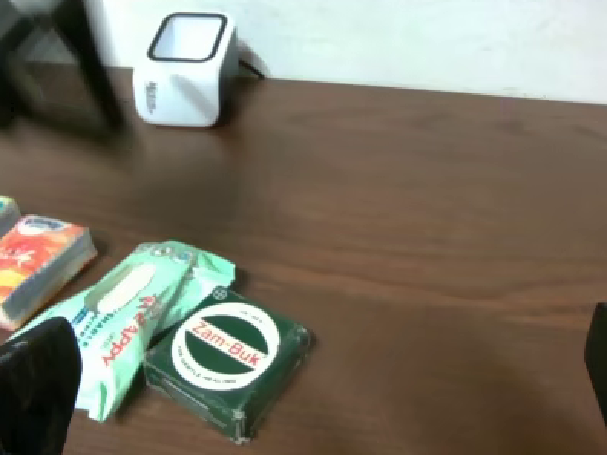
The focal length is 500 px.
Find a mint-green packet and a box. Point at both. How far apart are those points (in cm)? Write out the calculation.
Mint-green packet: pixel (152, 288), depth ≈ 28.2 cm
Box: pixel (221, 365), depth ≈ 25.0 cm
Offset across the image ≈ 5.6 cm
Depth offset = 28.2 − 25.0 = 3.2 cm
Total distance = √(offset across the image² + depth offset²) = √(5.6² + 3.2²) = 6.4 cm
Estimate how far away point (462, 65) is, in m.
0.56
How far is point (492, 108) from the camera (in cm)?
54.9
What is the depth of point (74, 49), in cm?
19.9
